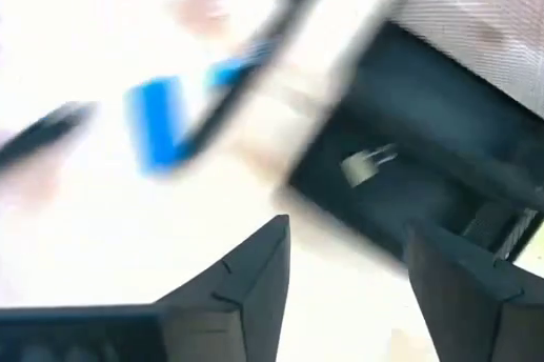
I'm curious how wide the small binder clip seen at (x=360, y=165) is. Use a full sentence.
The physical width of the small binder clip seen at (x=360, y=165) comes out to 0.014 meters.
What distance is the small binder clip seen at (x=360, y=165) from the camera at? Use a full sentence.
The range from the camera to the small binder clip seen at (x=360, y=165) is 0.196 meters.
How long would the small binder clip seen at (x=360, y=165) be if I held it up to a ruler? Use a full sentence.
Judging from the image, the small binder clip seen at (x=360, y=165) is about 0.031 meters long.
